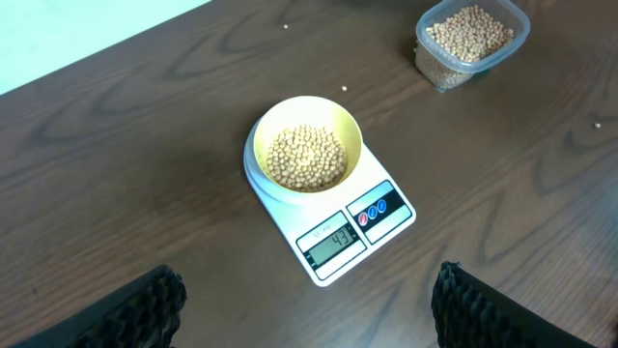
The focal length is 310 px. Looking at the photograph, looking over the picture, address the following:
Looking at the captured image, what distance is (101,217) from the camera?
0.385 m

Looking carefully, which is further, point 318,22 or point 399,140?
point 318,22

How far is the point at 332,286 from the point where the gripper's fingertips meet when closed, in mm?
291

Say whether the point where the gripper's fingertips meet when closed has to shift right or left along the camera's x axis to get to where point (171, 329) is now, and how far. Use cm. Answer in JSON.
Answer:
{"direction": "left", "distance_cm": 4.2}

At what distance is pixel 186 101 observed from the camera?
456 millimetres

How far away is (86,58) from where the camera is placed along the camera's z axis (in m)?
0.477

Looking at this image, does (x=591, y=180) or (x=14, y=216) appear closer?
(x=14, y=216)

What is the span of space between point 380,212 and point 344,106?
0.171 metres

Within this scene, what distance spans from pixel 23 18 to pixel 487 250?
65.8cm

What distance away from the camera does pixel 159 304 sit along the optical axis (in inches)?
3.41

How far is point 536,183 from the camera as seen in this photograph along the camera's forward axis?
17.08 inches

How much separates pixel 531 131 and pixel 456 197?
0.566 feet

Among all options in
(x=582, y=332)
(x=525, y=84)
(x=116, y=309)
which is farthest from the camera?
(x=525, y=84)

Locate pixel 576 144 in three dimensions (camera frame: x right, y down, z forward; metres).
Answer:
(0.395, -0.045, 0.462)

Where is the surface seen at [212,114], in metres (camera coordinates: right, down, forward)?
(-0.142, -0.086, 0.450)

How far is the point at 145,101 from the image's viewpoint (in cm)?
45.3

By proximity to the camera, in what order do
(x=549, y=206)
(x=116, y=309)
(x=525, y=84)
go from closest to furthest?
(x=116, y=309)
(x=549, y=206)
(x=525, y=84)

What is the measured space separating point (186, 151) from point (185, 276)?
0.164 metres

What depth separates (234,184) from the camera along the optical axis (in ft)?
1.348

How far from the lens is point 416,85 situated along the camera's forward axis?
19.23 inches

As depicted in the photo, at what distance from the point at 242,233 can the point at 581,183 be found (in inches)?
18.59

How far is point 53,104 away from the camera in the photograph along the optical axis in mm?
444

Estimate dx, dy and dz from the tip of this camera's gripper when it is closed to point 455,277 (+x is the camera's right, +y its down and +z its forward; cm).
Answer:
(4.2, -0.4, -0.5)

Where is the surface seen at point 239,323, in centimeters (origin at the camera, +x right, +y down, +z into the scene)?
(-8.0, 16.5, 34.8)

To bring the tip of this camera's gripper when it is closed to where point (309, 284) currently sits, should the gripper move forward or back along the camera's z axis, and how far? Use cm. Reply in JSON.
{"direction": "forward", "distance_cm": 27.2}

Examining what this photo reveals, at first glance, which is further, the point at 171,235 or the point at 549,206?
the point at 549,206

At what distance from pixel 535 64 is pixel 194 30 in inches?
22.39
